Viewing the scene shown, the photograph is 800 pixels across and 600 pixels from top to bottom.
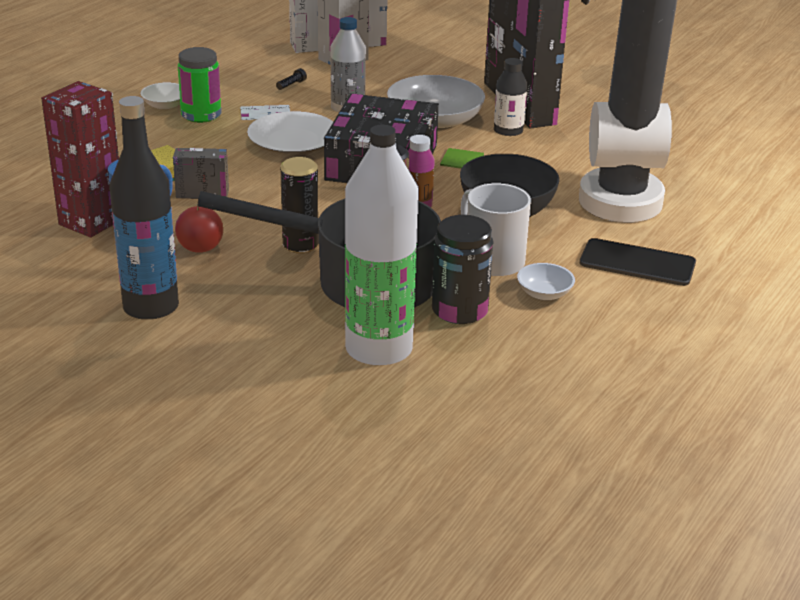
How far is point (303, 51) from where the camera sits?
2543mm

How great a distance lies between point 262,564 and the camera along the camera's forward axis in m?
1.381

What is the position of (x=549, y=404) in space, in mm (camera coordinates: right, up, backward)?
(185, -129, -1625)

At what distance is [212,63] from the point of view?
2223 mm

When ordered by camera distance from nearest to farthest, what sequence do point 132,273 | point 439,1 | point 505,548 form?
point 505,548 < point 132,273 < point 439,1

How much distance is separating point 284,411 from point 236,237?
428 millimetres

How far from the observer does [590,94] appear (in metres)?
2.410

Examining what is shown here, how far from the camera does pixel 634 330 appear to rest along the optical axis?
176.6cm

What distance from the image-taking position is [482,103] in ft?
7.421

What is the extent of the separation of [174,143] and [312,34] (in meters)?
0.461

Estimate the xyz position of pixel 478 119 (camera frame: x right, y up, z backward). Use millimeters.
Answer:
(138, 317, -2309)

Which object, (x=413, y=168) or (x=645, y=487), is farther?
(x=413, y=168)

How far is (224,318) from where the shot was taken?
5.797 feet

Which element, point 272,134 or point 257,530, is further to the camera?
point 272,134

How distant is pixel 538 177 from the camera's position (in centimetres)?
205.3

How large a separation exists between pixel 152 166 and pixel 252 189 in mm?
418

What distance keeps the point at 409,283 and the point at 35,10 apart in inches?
55.98

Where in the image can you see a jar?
(199,84)
